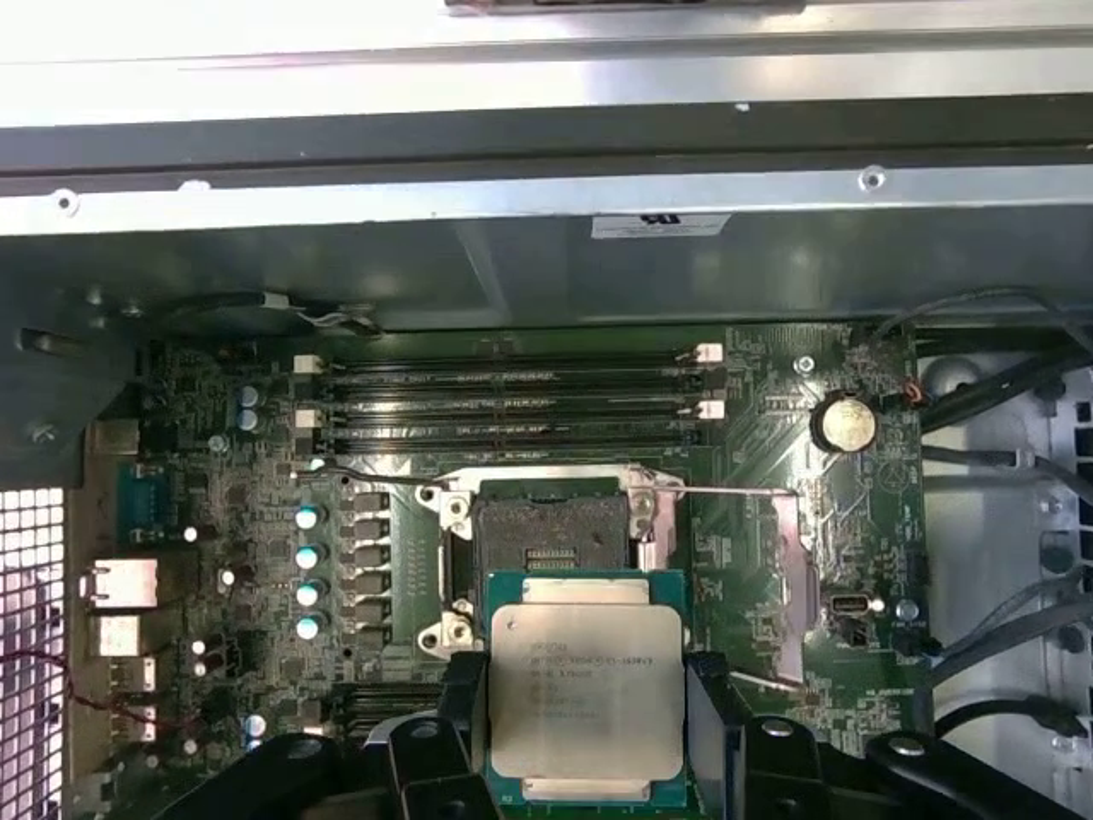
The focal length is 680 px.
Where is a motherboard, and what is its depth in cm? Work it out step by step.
Location: (328, 496)
Edge pixels: (88, 583), (920, 530)
Span in pixels = √((920 − 88)² + (583 − 530)²) = 834 px
Actual span ≈ 30.3 cm
Distance from the camera = focal length × actual span ÷ span in pixels = 680 × 30.3 ÷ 834 = 24.7 cm
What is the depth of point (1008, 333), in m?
0.273
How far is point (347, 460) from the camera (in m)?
0.261
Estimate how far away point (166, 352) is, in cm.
26.6
